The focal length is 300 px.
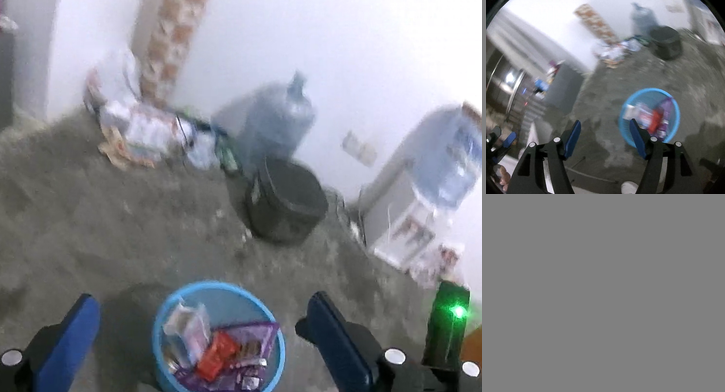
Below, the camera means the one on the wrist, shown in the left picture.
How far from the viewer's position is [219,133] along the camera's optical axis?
1.413 m

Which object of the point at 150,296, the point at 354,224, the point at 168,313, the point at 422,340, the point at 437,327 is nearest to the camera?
the point at 437,327

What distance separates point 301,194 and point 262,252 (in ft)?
0.782

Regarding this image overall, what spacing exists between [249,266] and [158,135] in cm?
60.1

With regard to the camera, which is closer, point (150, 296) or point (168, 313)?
point (168, 313)

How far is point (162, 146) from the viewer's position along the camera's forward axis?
1116 millimetres

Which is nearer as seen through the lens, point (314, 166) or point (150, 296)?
point (150, 296)

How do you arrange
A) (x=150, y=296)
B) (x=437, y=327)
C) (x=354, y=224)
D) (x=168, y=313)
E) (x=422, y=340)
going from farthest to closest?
(x=354, y=224) → (x=422, y=340) → (x=150, y=296) → (x=168, y=313) → (x=437, y=327)

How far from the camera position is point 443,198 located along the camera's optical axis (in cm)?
106.7

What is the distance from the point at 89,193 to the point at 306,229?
73.6cm

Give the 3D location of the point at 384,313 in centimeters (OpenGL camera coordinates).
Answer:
(59.1, -45.4, -103.7)

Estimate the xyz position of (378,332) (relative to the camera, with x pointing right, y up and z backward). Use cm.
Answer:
(53.3, -49.3, -95.4)

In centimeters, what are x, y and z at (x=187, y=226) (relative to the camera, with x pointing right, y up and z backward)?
(-17.2, -9.8, -95.2)

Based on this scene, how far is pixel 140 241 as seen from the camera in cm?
83.3

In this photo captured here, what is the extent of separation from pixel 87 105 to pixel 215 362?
120.5 centimetres

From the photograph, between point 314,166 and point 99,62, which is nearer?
point 99,62

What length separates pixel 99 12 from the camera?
0.961 m

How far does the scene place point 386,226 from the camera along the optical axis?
125.7 centimetres

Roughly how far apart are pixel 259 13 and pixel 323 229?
38.30 inches

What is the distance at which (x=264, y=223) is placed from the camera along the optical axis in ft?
3.317

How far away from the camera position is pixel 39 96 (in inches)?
37.84

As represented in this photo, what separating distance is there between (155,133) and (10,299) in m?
0.788

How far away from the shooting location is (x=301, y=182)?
105.6cm
